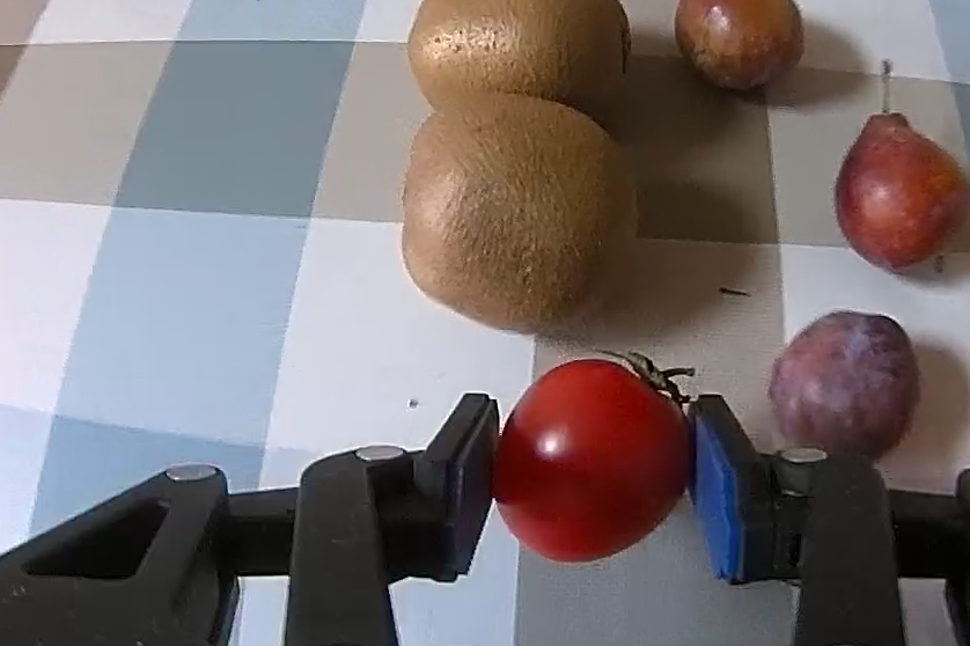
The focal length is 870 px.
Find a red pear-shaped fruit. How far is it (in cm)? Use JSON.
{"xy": [896, 191], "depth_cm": 20.9}
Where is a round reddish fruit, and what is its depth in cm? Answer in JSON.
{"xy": [736, 24], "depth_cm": 23.7}
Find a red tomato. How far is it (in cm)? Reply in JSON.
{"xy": [589, 457], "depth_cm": 13.4}
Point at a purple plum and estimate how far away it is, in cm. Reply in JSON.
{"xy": [843, 382], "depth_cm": 18.0}
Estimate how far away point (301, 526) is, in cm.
8.3
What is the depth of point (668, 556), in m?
0.189
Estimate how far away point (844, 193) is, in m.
0.219
